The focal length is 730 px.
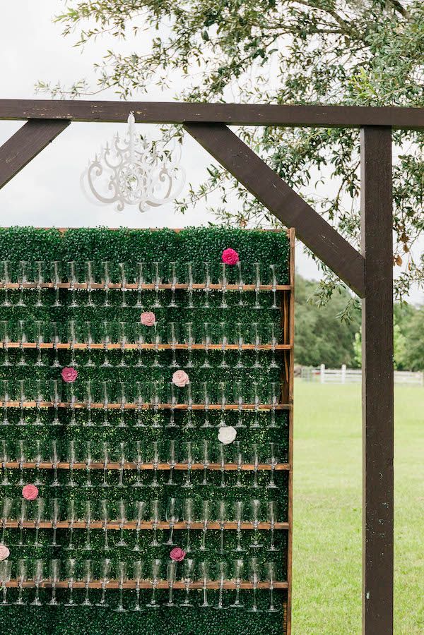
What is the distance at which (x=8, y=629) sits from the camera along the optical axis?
409cm

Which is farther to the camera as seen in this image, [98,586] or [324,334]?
[324,334]

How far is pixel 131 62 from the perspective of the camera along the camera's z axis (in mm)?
6816

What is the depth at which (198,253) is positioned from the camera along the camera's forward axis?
4.18 metres

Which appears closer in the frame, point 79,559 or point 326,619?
point 79,559

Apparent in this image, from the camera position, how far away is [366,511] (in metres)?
3.82

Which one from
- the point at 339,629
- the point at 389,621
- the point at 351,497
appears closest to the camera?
the point at 389,621

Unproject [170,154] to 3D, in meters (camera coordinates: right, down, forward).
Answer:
(-0.36, -1.42, 6.33)

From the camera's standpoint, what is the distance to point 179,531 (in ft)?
13.6

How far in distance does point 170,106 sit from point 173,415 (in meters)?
1.69

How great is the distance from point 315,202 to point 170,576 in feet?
12.0

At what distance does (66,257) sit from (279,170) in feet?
8.15

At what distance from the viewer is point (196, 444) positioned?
4133mm

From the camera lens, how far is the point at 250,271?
418 cm

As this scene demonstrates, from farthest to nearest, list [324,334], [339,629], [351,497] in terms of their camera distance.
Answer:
[324,334] > [351,497] > [339,629]

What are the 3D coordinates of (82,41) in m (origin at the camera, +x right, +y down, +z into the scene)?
(-1.13, -2.41, 6.39)

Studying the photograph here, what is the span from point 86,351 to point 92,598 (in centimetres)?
139

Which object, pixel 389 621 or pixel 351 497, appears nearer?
pixel 389 621

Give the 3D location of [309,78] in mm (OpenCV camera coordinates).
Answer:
(868, -2136, 6535)

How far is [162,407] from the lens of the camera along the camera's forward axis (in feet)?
13.4

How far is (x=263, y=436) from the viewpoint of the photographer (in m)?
4.17

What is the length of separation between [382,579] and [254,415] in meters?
1.09

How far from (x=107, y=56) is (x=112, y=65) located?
5.5 inches
